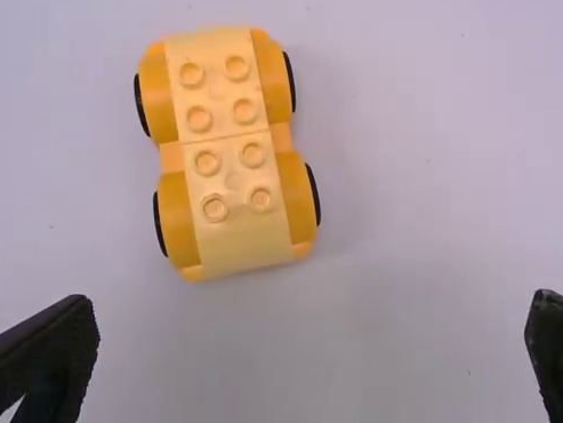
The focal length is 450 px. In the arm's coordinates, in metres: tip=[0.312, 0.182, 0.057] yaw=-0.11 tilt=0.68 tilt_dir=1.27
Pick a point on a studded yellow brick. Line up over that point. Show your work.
Studded yellow brick: at (235, 199)
Where the gripper would land: (277, 284)
Error right in the image ≈ -0.018 m
Error up in the image ≈ 0.031 m
Image right, in the arm's axes = (cos(yaw), sin(yaw)) = (cos(-0.11), sin(-0.11)) = (0.994, -0.110)
Image up, in the arm's axes = (-sin(yaw), cos(yaw)) = (0.110, 0.994)
Move = error right × image right + error up × image up = -0.018 × (0.994, -0.110) + 0.031 × (0.110, 0.994) = (-0.014, 0.033) m
Target = tip + move = (0.312, 0.182) + (-0.014, 0.033) = (0.298, 0.215) m
Length of the move = √((-0.014)² + 0.033²) = 0.036 m
Lined up before the move (within 0.02 m)? 0.036 ≥ 0.02, so no
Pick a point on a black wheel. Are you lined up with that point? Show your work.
Black wheel: at (137, 86)
Where the gripper would land: (277, 284)
Error right in the image ≈ -0.056 m
Error up in the image ≈ 0.075 m
Image right, in the arm's axes = (cos(yaw), sin(yaw)) = (cos(-0.11), sin(-0.11)) = (0.994, -0.110)
Image up, in the arm's axes = (-sin(yaw), cos(yaw)) = (0.110, 0.994)
Move = error right × image right + error up × image up = -0.056 × (0.994, -0.110) + 0.075 × (0.110, 0.994) = (-0.047, 0.081) m
Target = tip + move = (0.312, 0.182) + (-0.047, 0.081) = (0.265, 0.263) m
Length of the move = √((-0.047)² + 0.081²) = 0.094 m
Lined up (within 0.02 m)? 0.094 ≥ 0.02, so no
